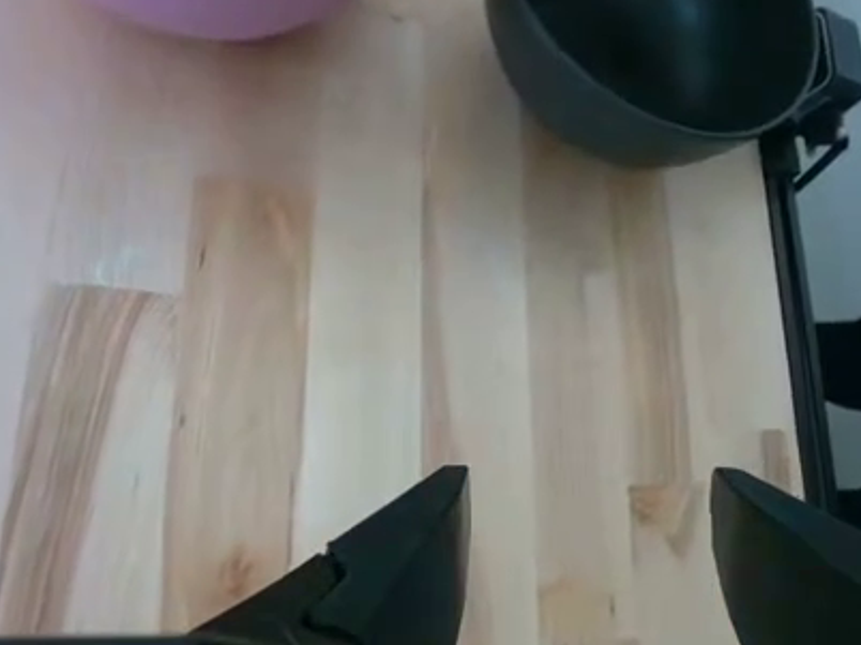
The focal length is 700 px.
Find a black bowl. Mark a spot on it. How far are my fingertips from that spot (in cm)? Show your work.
Where the fingertips would meet: at (592, 497), depth ≈ 11.0 cm
Black bowl: at (658, 69), depth ≈ 34.1 cm
Ahead = object depth - fingertip depth = 34.1 - 11.0 = 23.1 cm
Right of the fingertips ≈ 5.4 cm
Down from the fingertips ≈ -17.0 cm
Distance = √(ahead² + right² + down²) = √(23.1² + 5.4² + (-17.0)²) = 29.2 cm
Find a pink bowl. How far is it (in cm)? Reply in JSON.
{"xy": [238, 22], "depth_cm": 22.9}
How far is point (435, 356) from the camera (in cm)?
27.9
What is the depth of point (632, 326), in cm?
32.0
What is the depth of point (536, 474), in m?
0.285
